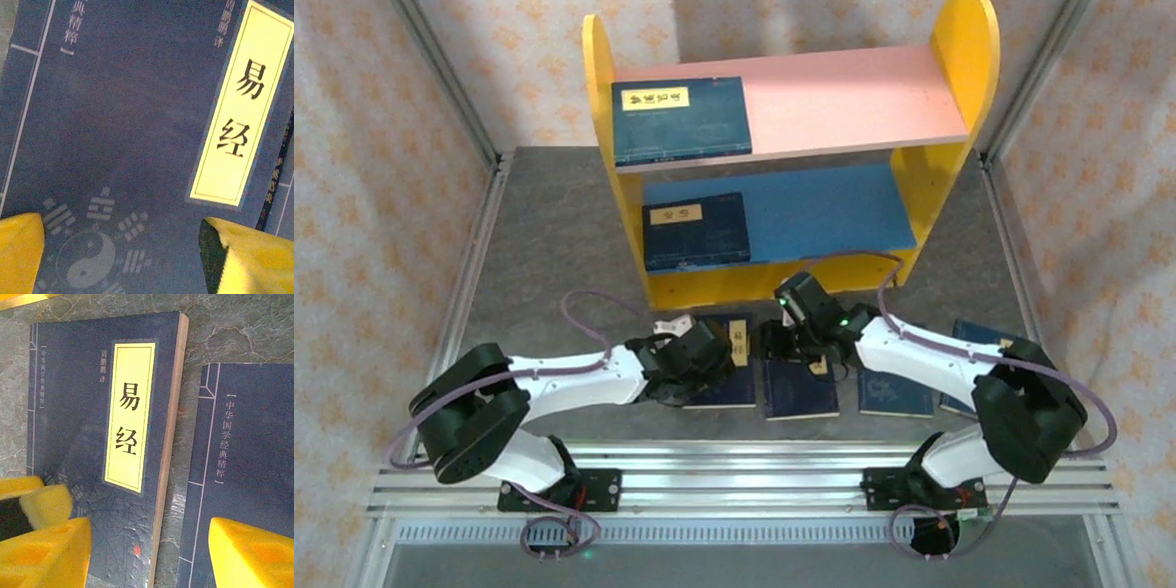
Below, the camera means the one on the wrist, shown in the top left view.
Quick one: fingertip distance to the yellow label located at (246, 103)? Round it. 8 cm.
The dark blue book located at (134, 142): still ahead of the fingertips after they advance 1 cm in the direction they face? Yep.
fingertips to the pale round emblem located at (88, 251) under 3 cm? Yep.
